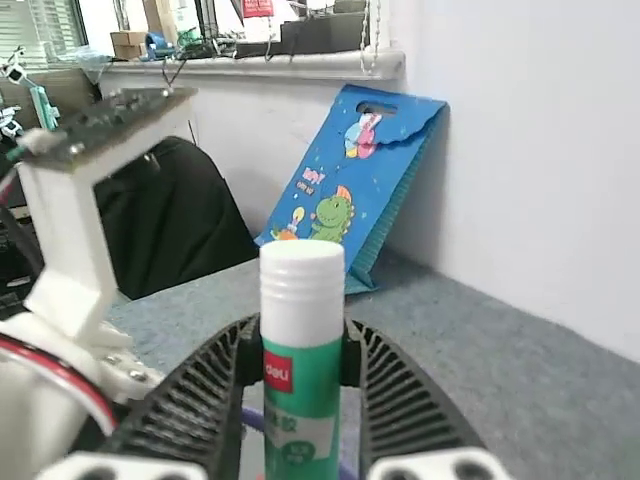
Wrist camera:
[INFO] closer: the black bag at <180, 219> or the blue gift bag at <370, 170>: The blue gift bag
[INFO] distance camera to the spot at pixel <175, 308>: 54.2 cm
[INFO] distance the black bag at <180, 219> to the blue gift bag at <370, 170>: 46.9 cm
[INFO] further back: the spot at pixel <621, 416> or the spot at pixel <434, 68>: The spot at pixel <434, 68>
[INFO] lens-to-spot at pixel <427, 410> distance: 8.8 cm
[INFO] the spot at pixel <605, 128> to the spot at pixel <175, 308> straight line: 48.4 cm
